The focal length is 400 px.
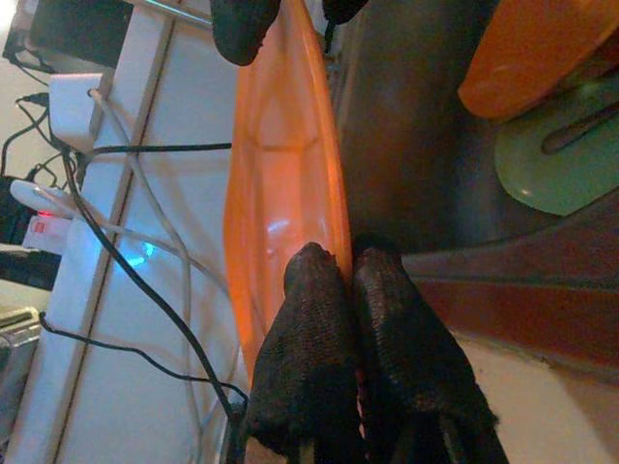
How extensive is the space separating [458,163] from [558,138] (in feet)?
0.337

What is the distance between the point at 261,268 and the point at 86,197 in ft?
0.946

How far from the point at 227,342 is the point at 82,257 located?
0.179 metres

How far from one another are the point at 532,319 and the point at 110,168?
1.391 ft

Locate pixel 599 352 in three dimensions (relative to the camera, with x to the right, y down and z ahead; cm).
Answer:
(6.3, 2.5, 8.6)

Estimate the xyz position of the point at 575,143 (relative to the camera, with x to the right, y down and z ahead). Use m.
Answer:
(0.213, -0.077, 0.312)

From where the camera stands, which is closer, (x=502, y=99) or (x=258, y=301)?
(x=258, y=301)

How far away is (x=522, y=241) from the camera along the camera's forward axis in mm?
118

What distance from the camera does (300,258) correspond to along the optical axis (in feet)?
0.289

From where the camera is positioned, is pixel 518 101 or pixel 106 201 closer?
pixel 518 101

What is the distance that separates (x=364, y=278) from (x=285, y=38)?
0.104m

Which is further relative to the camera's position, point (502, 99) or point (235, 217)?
point (502, 99)

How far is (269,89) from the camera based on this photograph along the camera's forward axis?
0.574 ft

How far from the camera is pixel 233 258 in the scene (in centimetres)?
27.8

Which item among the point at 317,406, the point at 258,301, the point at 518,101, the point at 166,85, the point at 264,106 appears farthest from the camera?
the point at 166,85

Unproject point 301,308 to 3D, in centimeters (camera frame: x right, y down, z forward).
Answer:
(-0.2, 1.3, 7.0)

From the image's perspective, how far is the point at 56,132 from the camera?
39.5cm

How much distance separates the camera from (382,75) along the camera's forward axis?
41.8 centimetres

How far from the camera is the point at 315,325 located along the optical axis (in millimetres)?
67

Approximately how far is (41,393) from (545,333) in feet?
1.505

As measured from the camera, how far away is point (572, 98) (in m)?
0.326

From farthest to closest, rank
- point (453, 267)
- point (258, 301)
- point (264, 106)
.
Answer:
1. point (258, 301)
2. point (264, 106)
3. point (453, 267)

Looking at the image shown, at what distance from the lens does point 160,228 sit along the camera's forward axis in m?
0.436
